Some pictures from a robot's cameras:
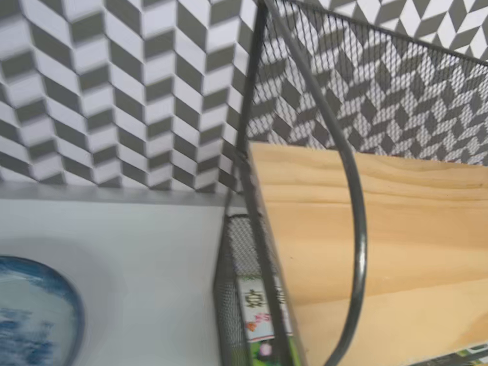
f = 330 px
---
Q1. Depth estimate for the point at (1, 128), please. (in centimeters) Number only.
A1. 36.1

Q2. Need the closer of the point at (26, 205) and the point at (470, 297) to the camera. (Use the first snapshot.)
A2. point at (470, 297)

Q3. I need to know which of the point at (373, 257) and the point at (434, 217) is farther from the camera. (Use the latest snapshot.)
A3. point at (434, 217)

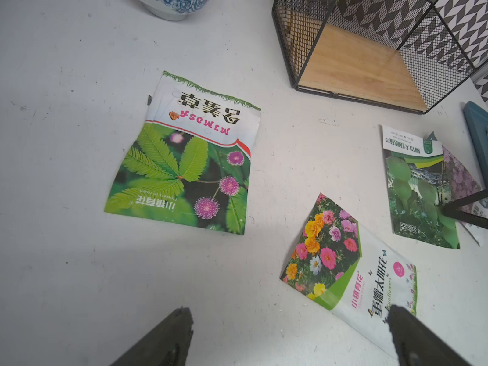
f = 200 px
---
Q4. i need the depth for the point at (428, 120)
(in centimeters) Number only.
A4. 37.4

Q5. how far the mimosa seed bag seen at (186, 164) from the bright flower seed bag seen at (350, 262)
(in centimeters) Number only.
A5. 19.1

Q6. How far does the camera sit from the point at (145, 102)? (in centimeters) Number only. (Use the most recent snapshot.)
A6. 22.1

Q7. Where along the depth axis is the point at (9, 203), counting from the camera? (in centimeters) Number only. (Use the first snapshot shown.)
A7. 36.5

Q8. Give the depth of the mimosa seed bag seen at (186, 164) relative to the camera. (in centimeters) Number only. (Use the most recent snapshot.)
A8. 20.3

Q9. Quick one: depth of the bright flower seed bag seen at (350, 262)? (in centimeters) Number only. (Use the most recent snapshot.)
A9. 20.1

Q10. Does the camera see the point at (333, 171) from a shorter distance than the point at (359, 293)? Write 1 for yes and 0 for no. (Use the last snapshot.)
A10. 0

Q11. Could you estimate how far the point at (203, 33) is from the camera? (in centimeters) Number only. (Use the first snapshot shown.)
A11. 32.0

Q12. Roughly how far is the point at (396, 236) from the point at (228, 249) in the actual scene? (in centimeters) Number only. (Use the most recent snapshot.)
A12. 21.0

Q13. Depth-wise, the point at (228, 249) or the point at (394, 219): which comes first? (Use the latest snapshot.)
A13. point at (228, 249)

